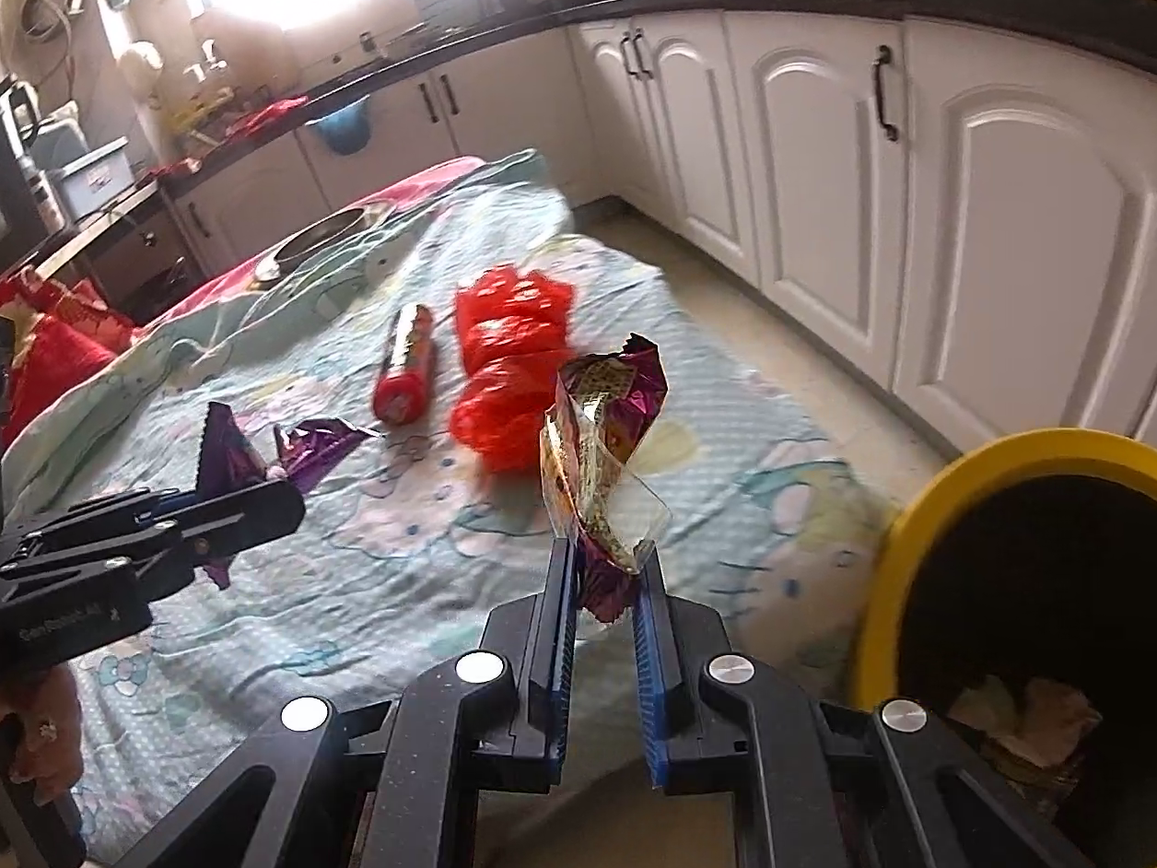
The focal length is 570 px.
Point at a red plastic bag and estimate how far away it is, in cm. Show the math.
Pixel: (503, 407)
Opposite edges: (486, 466), (520, 356)
Size in pixels = sqrt((520 - 486)^2 + (466 - 356)^2) = 115 px
Real size: about 5.4 cm
Distance from the camera = focal length * real size / size in pixels = 570 * 5.4 / 115 = 26.8 cm
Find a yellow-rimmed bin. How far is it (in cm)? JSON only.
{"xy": [1004, 545], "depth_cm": 27.7}
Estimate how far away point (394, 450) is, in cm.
29.9
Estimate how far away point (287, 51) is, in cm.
148.8
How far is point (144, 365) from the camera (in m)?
0.447
